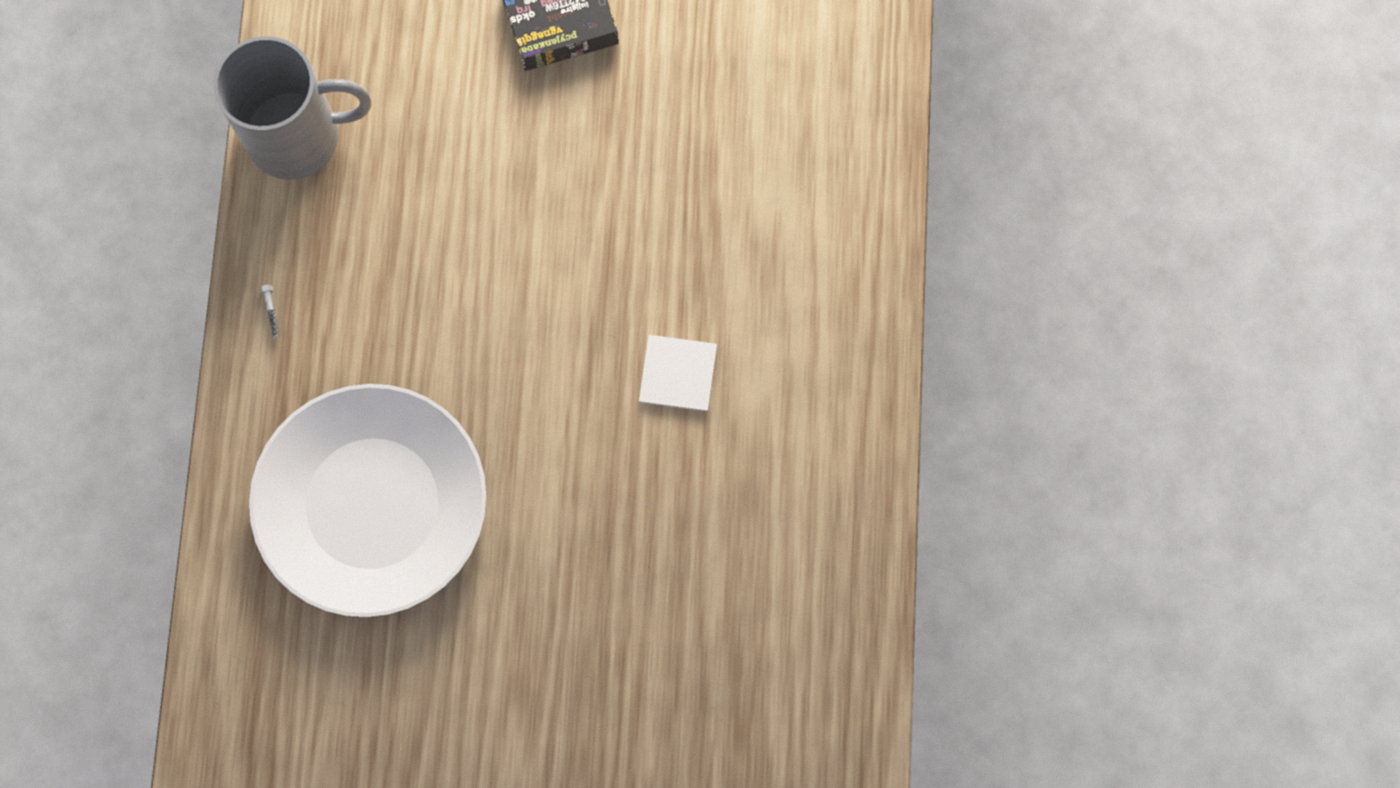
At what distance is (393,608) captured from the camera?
1.554 meters

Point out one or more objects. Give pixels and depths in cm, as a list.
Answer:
- tile [677,373]: 161.9 cm
- mug [274,95]: 167.2 cm

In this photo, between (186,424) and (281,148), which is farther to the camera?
(186,424)

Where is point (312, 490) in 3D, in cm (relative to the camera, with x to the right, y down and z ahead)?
(-31.2, 7.8, 159.6)

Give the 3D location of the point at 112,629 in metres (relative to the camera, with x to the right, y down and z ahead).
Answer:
(-0.674, 0.270, 2.275)

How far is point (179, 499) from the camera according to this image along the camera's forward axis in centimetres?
231.1

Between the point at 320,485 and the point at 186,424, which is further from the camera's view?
the point at 186,424

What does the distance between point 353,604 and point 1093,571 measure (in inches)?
40.98

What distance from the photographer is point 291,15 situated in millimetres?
1695

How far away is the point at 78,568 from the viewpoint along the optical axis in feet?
7.517

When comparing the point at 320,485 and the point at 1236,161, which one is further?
the point at 1236,161

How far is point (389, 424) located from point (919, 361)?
43.5cm

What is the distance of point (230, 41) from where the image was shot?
2.444m

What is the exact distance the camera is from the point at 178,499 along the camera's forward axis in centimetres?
231.1

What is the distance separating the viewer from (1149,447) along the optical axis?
2335 millimetres

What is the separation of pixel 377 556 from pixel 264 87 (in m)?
0.404

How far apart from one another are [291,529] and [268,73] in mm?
375

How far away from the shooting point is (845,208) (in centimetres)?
165.9
